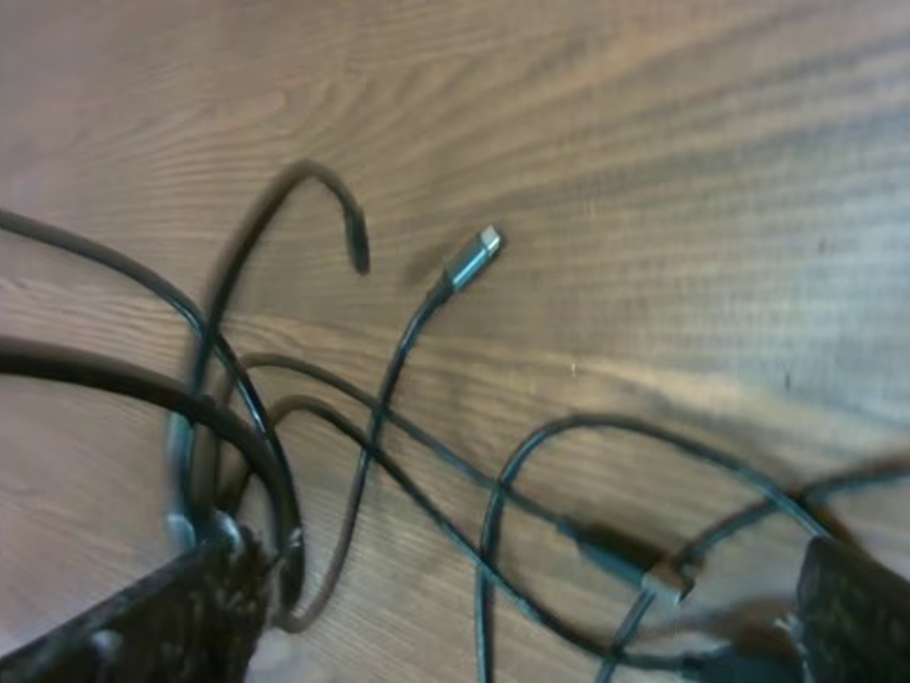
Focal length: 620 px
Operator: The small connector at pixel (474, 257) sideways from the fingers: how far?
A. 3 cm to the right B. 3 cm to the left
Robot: B. 3 cm to the left
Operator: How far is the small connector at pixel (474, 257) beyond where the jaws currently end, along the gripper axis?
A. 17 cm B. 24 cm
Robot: A. 17 cm
